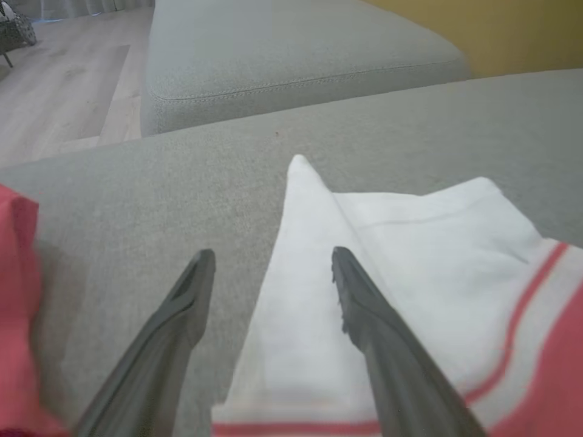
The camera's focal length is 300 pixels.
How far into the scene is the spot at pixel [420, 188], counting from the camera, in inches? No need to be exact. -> 7
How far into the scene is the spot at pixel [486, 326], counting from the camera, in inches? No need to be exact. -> 4
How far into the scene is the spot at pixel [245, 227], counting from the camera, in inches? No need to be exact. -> 6
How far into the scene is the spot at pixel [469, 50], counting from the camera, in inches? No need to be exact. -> 22
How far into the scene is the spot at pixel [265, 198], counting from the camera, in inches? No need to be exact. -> 7
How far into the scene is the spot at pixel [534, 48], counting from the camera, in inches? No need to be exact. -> 19
